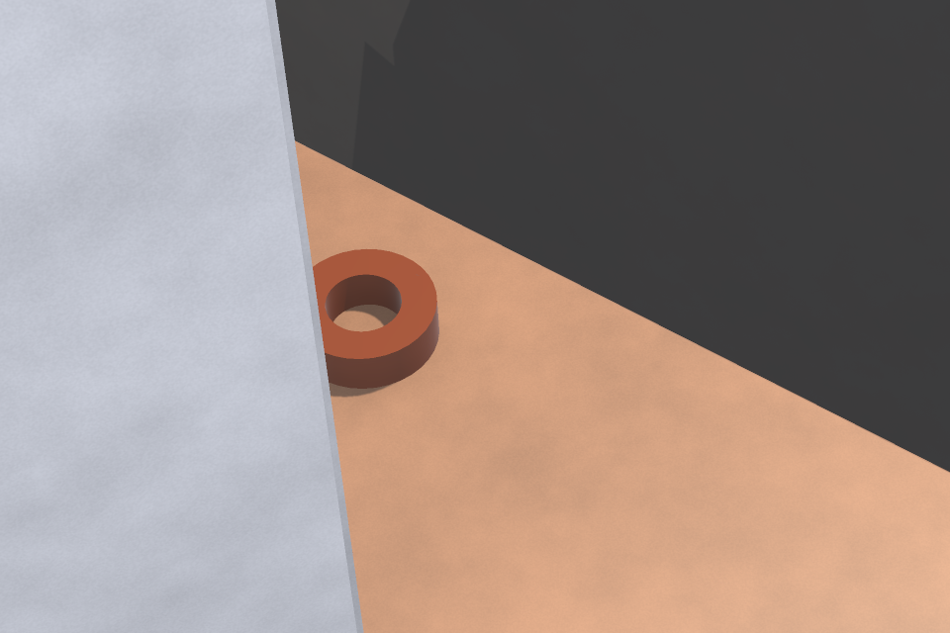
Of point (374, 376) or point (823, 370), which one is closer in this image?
point (374, 376)

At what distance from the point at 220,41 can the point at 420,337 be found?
0.429 meters

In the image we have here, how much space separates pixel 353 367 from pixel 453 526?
83 mm

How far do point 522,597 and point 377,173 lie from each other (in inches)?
31.94

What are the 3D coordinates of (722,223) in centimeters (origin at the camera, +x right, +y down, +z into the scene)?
(16.1, -6.1, 135.7)

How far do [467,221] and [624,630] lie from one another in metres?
0.781

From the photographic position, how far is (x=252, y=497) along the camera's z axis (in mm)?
546

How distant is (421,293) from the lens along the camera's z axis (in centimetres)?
87.3

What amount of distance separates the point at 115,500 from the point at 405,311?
1.148 ft

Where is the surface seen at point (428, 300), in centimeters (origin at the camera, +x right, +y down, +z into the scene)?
(-1.9, -0.7, 87.0)

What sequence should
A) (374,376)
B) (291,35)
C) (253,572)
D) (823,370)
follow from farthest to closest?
1. (291,35)
2. (823,370)
3. (374,376)
4. (253,572)

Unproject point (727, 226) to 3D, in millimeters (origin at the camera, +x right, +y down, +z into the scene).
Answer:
(164, -58, 1357)

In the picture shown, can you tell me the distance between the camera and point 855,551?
801 millimetres

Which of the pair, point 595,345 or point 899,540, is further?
point 595,345

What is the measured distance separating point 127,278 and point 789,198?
0.876 metres

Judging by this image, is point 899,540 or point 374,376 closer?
point 899,540

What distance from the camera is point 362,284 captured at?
885 mm

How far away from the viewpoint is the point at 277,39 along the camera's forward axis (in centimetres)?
44.9

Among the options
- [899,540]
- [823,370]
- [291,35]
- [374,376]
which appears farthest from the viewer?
[291,35]

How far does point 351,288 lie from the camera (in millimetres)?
886

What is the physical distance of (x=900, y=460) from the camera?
0.830 meters

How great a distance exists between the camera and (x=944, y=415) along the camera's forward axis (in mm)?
1344

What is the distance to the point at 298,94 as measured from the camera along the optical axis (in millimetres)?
1567
